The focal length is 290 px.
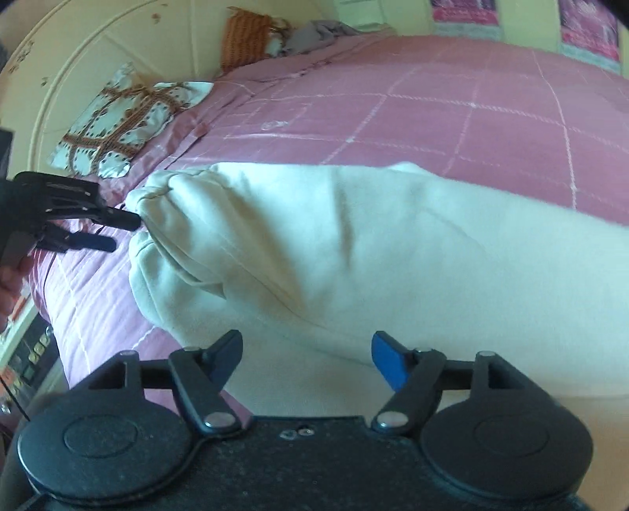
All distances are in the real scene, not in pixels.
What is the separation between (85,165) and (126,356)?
29.26 inches

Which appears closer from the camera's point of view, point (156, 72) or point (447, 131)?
point (447, 131)

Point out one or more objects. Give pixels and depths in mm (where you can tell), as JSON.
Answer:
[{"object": "pants", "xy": [354, 244]}, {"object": "grey garment", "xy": [314, 35], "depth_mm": 902}]

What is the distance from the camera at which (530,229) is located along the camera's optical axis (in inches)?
7.35

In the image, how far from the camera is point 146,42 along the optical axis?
0.651m

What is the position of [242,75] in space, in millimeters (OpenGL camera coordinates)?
(-218, 617, -775)

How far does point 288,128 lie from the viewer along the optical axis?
494 millimetres

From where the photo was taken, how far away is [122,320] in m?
0.310

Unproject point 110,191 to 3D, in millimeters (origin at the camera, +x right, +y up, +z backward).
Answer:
(-444, 171, -525)

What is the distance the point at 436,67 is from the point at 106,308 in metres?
0.831

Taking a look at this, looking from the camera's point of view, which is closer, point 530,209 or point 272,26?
point 530,209

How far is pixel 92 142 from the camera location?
550 millimetres

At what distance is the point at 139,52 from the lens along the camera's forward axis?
65.2 cm

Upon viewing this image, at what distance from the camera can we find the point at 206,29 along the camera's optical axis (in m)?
0.779

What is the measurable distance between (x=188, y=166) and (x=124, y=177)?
0.177 metres

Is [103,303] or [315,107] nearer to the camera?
[103,303]

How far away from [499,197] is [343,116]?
13.32 inches

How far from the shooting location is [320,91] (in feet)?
1.876
